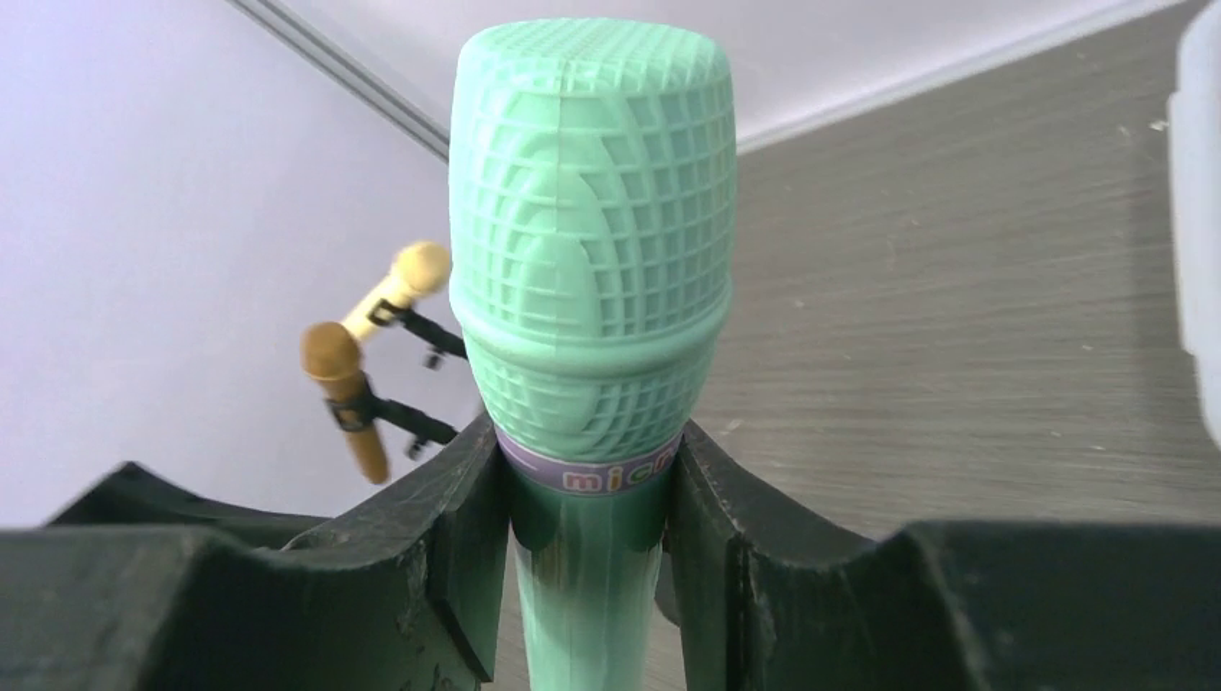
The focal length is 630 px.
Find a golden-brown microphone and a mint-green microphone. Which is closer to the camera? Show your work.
Golden-brown microphone: at (333, 356), depth ≈ 52.3 cm
Mint-green microphone: at (591, 147), depth ≈ 7.6 cm
Comparison: 7.6 < 52.3
Answer: mint-green microphone
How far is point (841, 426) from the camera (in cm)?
46.3
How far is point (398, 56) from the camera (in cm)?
78.9
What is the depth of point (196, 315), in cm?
70.6
